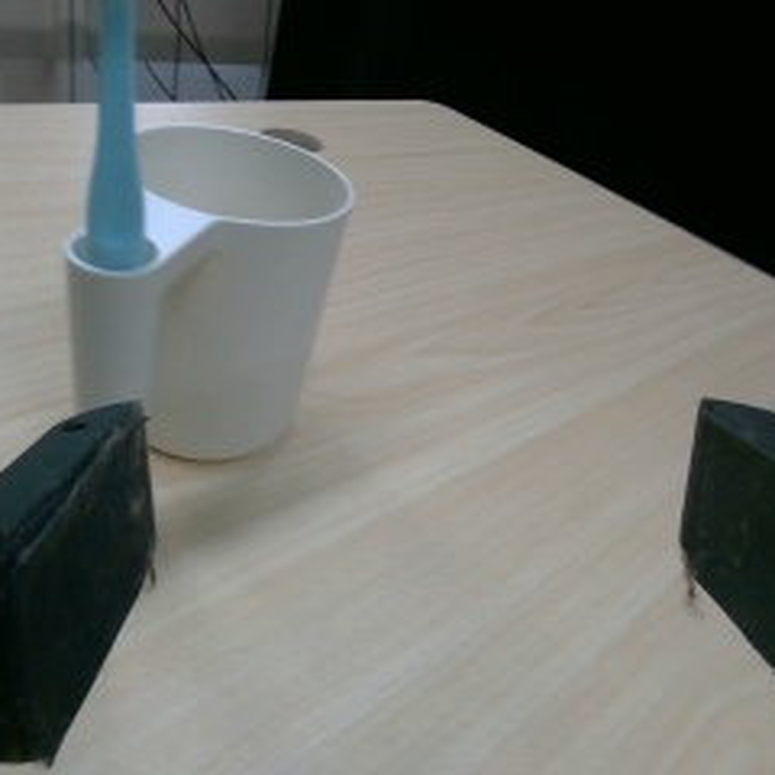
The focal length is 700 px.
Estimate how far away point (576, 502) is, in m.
0.28
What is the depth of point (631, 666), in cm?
22.6
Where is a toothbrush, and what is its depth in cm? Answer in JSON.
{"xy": [114, 146], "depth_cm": 14.1}
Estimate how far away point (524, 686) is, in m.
0.21
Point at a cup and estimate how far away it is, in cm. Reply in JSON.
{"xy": [230, 292], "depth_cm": 20.4}
